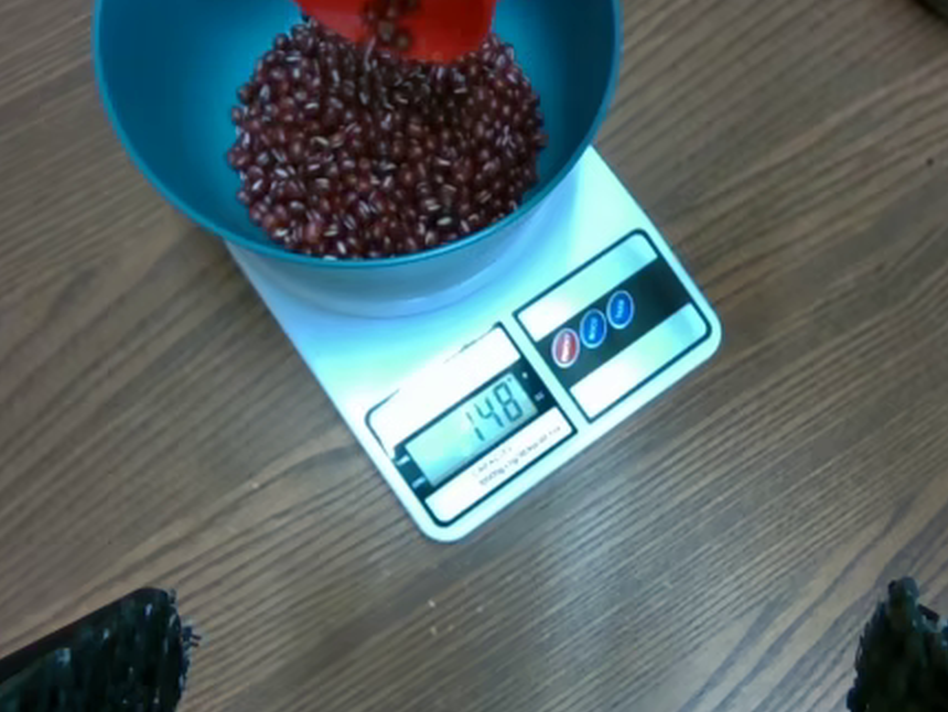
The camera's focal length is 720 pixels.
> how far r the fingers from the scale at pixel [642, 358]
8.6 inches.
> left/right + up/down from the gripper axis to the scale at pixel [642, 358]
1.8 inches right, then 2.1 inches down.
